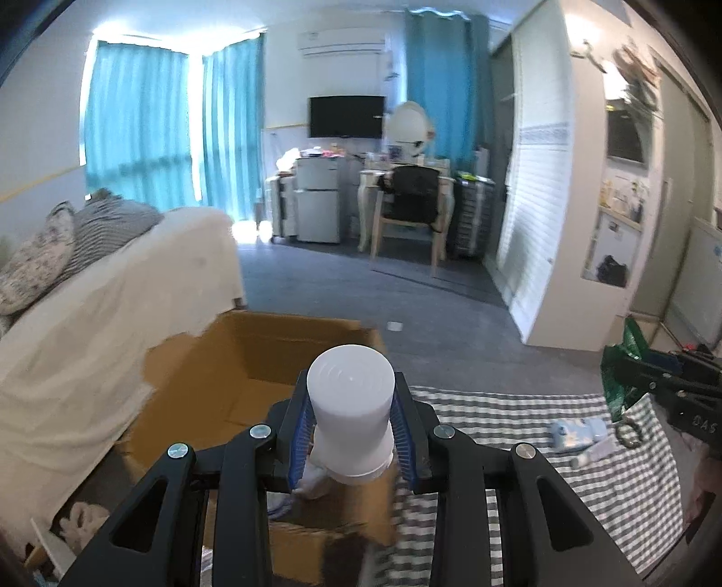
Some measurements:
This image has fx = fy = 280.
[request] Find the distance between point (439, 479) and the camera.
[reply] 6.1 cm.
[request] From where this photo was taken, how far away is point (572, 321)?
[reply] 114.6 cm.
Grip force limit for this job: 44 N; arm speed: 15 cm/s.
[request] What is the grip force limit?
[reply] 44 N
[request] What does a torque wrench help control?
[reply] How tightly a bolt is turned
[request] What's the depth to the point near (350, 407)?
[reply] 9.0 cm.
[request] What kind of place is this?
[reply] A room in a home
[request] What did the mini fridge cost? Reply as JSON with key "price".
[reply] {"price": "can't tell from the photo"}
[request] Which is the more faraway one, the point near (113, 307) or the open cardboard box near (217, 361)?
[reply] The point near (113, 307).
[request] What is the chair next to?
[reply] The chair is next to the dressing table with the mirror.
